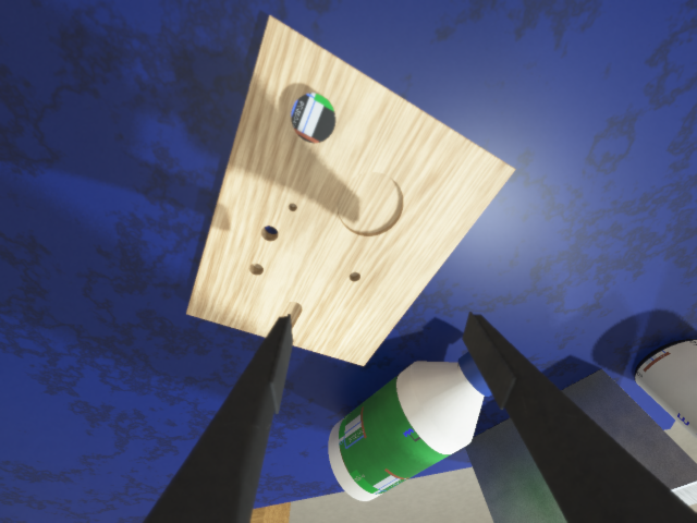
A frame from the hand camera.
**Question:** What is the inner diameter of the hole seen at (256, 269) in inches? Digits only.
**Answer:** 0.3

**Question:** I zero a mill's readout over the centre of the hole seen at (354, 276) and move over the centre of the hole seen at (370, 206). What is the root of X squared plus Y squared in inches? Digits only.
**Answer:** 1.9

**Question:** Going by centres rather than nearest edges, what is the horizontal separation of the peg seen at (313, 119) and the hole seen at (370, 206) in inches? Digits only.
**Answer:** 2.0

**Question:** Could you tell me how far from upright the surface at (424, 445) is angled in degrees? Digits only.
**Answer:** 66

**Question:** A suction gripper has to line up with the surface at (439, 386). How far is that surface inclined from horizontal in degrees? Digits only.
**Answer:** 77

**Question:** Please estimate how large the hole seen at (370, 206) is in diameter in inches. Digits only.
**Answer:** 1.5

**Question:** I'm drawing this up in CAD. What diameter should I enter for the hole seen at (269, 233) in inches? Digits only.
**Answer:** 0.4

